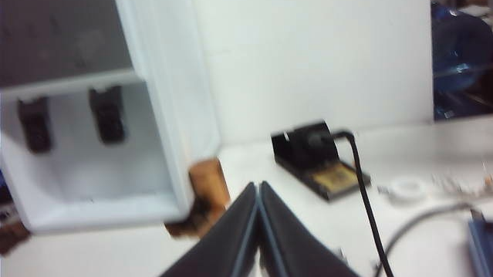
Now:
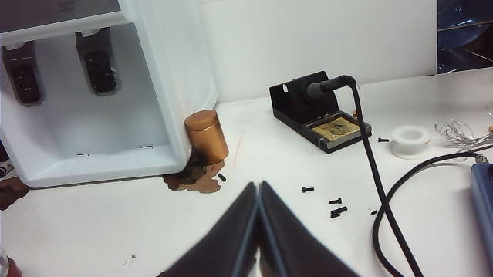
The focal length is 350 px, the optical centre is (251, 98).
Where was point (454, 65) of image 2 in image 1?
[452, 107]
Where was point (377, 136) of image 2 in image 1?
[377, 186]
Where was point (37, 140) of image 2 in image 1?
[44, 186]
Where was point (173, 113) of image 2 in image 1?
[177, 162]
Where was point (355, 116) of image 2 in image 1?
[354, 167]
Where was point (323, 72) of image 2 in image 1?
[323, 123]
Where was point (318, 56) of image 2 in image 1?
[318, 103]
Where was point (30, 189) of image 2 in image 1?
[32, 235]
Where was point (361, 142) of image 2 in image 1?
[361, 192]
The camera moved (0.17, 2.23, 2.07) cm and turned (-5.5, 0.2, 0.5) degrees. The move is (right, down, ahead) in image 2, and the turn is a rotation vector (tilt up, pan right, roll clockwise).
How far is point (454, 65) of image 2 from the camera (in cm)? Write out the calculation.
Match in image 1: (452, 107)
Lens distortion: small
Corrected for the turn = (452, 107) rotated by (5.5, -0.2, -0.5) degrees = (451, 72)
Parallax in y = 72 - 65 = 7 px, too small to triangulate
Depth ≈ 105.6 cm
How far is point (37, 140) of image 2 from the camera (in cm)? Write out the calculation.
Match in image 1: (44, 186)
Lens distortion: small
Corrected for the turn = (44, 186) rotated by (5.5, -0.2, -0.5) degrees = (47, 153)
Parallax in y = 153 - 140 = 13 px
Pixels from centre = 153 - 98 = 55 px
Depth = (focal length × move down - pixels from centre × move ahead) / parallax = (350 × 2.23 - 55 × 2.07) / 13 = (780.5 - 113.85) / 13 = 666.65 / 13 = 51.3 cm
